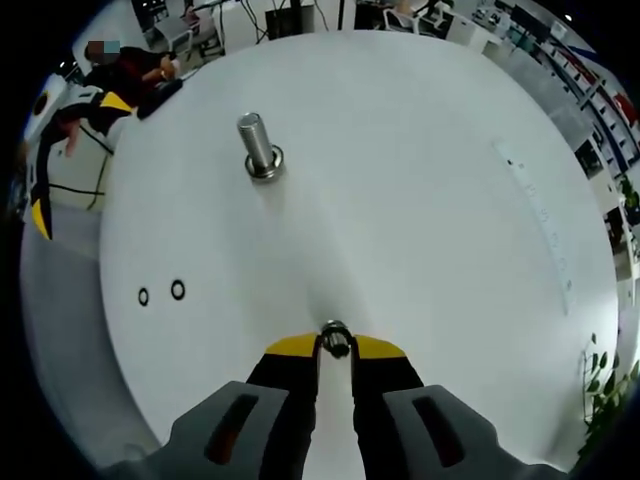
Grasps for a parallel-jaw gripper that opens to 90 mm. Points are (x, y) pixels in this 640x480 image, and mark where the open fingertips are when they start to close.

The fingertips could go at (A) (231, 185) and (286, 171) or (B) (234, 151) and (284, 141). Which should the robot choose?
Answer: B

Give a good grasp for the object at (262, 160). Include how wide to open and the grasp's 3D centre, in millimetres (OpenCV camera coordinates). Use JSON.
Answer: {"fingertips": [[235, 156], [282, 137]], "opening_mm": 41, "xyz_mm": [-56, -80, 153]}

